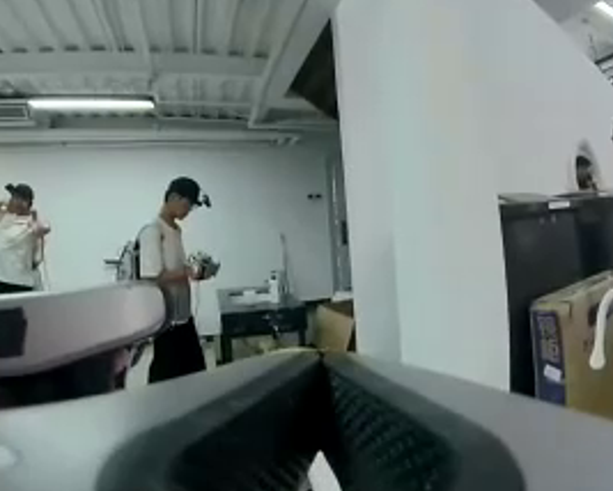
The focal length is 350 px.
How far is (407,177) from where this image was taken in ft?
3.019

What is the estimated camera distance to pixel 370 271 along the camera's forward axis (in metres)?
1.724

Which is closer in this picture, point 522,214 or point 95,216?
point 522,214

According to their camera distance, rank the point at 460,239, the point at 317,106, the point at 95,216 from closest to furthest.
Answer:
the point at 460,239
the point at 317,106
the point at 95,216

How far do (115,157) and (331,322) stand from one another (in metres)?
3.294

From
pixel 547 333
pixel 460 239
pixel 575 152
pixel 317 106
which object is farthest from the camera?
pixel 317 106

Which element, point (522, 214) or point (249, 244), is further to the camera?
point (249, 244)

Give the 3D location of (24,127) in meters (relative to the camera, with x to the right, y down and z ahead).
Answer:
(-3.355, -1.248, 3.310)

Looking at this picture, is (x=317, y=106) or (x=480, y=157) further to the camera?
(x=317, y=106)

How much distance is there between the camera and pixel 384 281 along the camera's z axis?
1.635m

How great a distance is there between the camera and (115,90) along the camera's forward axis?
3129mm

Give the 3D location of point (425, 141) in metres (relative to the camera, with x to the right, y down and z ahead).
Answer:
(0.308, -0.263, 0.830)

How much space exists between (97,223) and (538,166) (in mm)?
4427

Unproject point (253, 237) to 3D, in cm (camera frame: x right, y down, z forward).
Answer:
(-65.5, -9.2, 430.2)

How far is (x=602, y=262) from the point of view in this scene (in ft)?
4.371

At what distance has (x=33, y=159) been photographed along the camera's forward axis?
353.0 centimetres

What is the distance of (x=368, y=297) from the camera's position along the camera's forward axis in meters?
1.751

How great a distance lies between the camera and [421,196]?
0.867 meters

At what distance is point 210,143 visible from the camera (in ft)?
13.414

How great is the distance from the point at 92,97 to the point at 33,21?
0.837m

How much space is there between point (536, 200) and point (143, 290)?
1364mm

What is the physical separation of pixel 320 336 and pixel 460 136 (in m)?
1.706

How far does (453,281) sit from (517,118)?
1.849 metres
